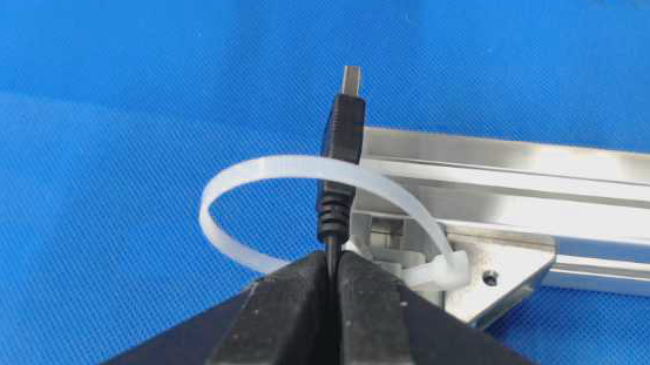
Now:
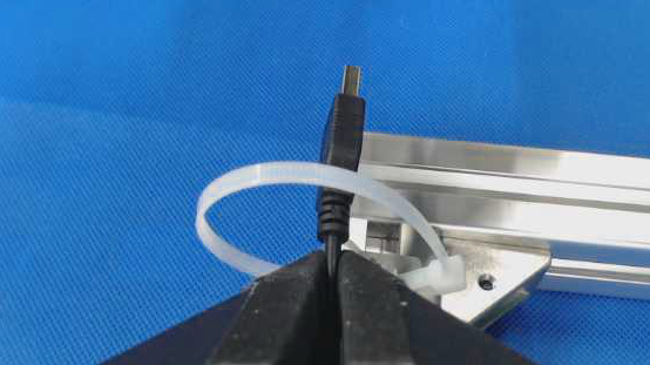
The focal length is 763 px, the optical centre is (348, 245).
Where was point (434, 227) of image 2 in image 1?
[439, 222]
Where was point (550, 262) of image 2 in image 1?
[556, 258]
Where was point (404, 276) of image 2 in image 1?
[407, 272]
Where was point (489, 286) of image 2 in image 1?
[493, 283]
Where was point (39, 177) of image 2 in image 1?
[42, 171]
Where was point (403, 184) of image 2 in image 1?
[407, 179]
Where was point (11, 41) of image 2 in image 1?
[14, 35]
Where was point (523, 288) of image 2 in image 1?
[528, 284]
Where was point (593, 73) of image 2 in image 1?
[598, 69]
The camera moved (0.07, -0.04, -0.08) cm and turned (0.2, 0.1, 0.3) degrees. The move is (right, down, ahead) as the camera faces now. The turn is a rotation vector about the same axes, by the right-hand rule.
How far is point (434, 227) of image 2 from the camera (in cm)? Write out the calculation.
In image 1: (439, 222)
Lens distortion: small
With the camera's turn undone = (439, 222) rotated by (-0.2, -0.1, -0.3) degrees = (438, 224)
Parallax in x = 438 − 434 = 4 px, too small to triangulate
Depth ≈ 19.5 cm
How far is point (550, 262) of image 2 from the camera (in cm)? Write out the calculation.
In image 1: (556, 258)
Lens distortion: small
With the camera's turn undone = (556, 258) rotated by (-0.2, -0.1, -0.3) degrees = (555, 260)
Parallax in x = 555 − 550 = 5 px, too small to triangulate
Depth ≈ 19.8 cm
